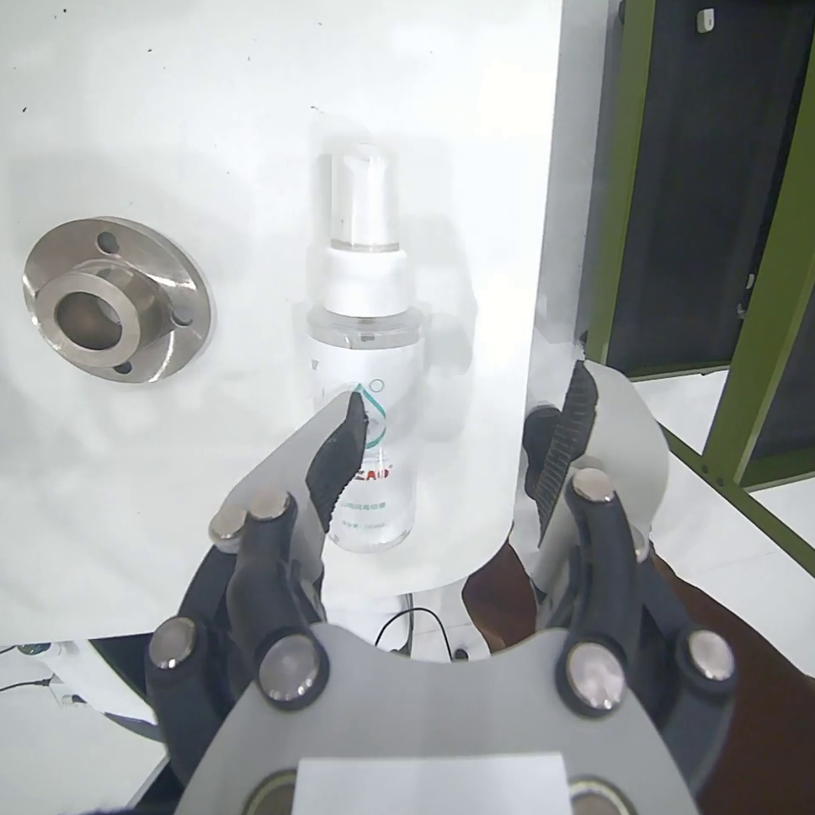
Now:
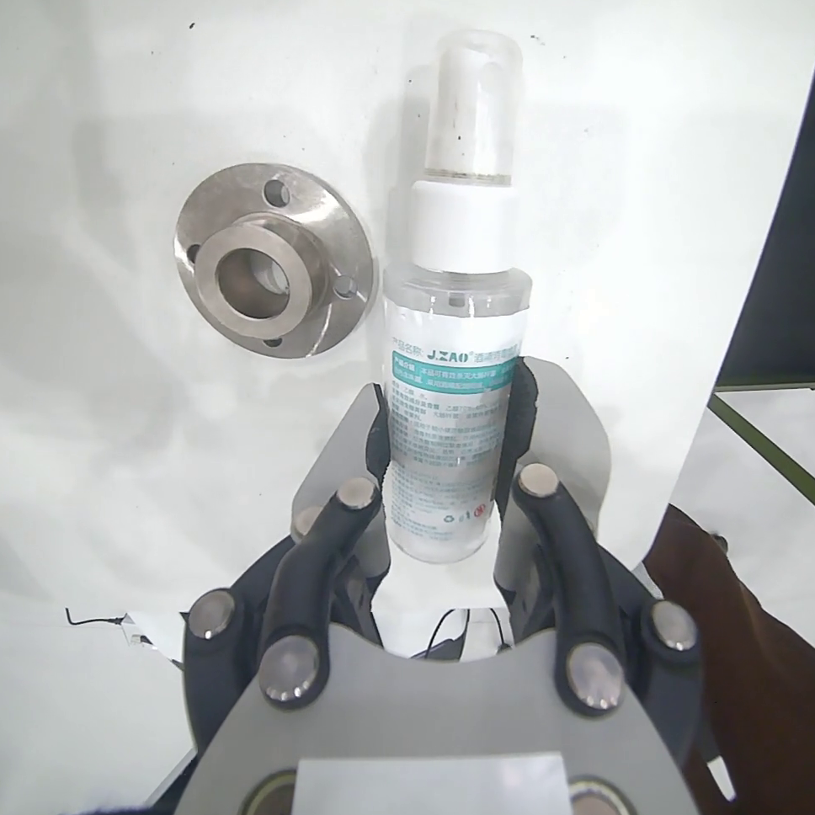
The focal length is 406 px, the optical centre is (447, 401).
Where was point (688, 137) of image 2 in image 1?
[459, 180]
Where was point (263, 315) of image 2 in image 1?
[102, 346]
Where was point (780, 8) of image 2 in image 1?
[516, 73]
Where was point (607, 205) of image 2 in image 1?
[403, 236]
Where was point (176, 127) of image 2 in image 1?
[18, 192]
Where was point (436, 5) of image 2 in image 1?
[229, 86]
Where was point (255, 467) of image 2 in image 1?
[127, 487]
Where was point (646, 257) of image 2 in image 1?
[445, 276]
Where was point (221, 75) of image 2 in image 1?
[52, 148]
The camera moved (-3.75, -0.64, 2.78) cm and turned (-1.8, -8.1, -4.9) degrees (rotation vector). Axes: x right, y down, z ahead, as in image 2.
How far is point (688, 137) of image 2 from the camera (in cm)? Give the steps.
Match in image 1: (459, 180)
Lens distortion: too large to triangulate
Estimated depth ≈ 10.6 cm
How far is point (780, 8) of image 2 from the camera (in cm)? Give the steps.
Match in image 1: (516, 73)
Lens distortion: too large to triangulate
Estimated depth ≈ 9.0 cm
